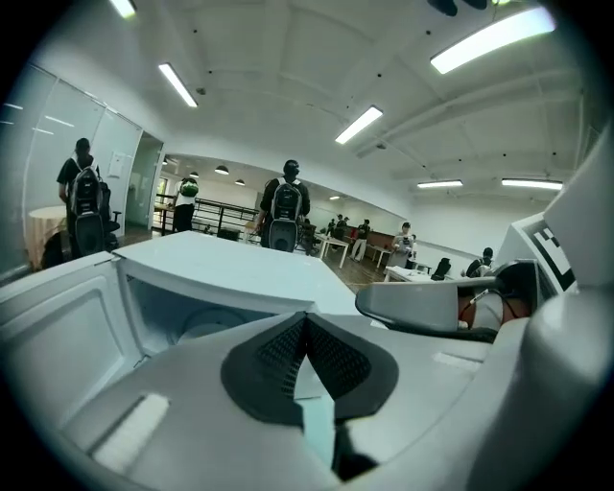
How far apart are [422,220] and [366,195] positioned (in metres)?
2.26

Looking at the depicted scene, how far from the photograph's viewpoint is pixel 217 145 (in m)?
2.88

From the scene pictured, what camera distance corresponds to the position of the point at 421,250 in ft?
13.69

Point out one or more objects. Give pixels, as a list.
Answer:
- plate [206,325]
- open door [67,327]

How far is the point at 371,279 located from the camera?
3616 millimetres

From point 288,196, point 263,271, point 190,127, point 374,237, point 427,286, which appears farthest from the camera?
point 374,237

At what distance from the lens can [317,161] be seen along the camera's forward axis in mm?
3624

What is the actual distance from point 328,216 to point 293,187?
4.39 metres

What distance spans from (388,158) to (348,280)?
11.573 feet

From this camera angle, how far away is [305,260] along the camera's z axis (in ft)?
1.33

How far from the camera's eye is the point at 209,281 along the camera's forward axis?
168mm

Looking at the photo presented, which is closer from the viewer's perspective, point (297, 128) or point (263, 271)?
point (263, 271)

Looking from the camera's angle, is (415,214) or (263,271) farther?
(415,214)

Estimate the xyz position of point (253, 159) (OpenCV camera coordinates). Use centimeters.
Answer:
(-132.1, -207.0, 321.4)

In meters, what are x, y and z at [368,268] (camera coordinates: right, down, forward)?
(2.124, 0.911, 4.695)

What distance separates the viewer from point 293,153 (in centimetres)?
342.7

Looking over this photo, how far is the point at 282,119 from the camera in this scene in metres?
3.06

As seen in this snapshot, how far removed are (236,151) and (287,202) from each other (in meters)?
2.76
